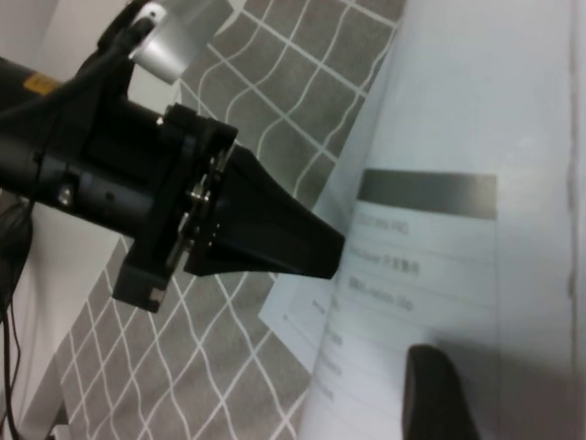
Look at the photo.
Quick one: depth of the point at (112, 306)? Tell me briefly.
The point at (112, 306) appears at a camera distance of 53.4 centimetres.

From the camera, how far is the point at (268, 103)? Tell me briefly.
The estimated depth of the point at (268, 103) from the camera is 41.8 centimetres.

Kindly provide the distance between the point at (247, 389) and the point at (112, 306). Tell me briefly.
Measured in 3D, the distance from the point at (247, 389) to the point at (112, 306) is 22.4 centimetres.

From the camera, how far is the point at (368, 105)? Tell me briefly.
In camera coordinates, the point at (368, 105) has a depth of 33.3 centimetres.

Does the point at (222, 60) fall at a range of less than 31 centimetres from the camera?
No.

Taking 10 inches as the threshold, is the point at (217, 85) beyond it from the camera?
Yes.

